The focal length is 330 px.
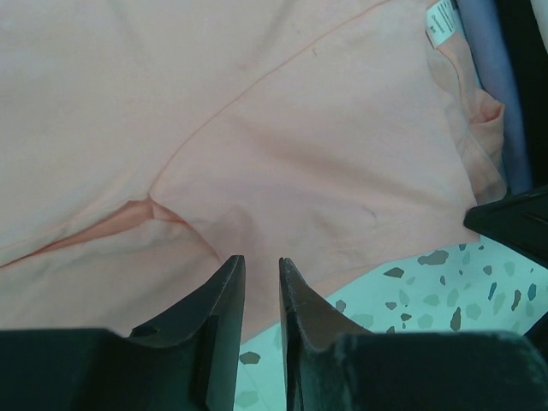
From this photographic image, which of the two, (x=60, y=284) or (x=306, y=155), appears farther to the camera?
(x=306, y=155)

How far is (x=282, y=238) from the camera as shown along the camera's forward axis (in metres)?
0.205

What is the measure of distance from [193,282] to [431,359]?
17.9cm

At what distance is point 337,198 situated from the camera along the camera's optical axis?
21.6cm

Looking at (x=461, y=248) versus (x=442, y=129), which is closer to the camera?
(x=442, y=129)

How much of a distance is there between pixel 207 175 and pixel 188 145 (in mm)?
18

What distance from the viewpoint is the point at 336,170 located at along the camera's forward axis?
0.704 ft

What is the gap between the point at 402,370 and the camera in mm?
31

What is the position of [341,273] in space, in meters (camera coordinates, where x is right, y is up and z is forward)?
(0.043, -0.045, 0.232)

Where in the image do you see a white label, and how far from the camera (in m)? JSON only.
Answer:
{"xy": [441, 21], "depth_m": 0.248}

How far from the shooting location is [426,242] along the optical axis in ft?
0.796

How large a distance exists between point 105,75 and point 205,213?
84 millimetres

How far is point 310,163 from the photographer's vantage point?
20.9cm

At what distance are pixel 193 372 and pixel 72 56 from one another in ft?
0.551

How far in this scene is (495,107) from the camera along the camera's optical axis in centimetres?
25.9

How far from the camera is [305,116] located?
20.5 centimetres

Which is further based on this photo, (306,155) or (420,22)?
(420,22)

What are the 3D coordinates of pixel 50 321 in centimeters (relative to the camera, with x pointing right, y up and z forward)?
(-11.8, -5.9, 17.1)
